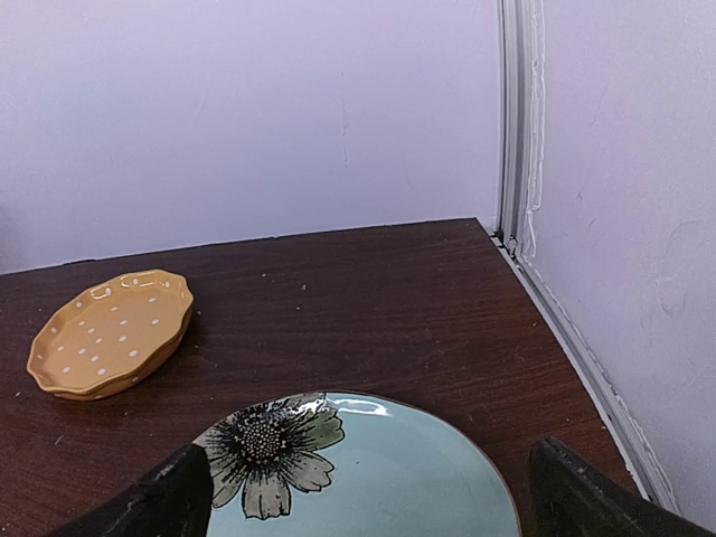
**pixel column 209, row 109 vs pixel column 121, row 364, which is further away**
Pixel column 209, row 109.

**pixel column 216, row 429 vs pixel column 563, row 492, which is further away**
Pixel column 216, row 429.

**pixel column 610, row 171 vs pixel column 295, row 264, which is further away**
Pixel column 295, row 264.

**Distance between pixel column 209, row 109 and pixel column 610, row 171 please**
442 mm.

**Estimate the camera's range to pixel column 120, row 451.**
216 mm.

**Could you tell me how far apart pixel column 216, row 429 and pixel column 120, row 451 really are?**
92 mm.

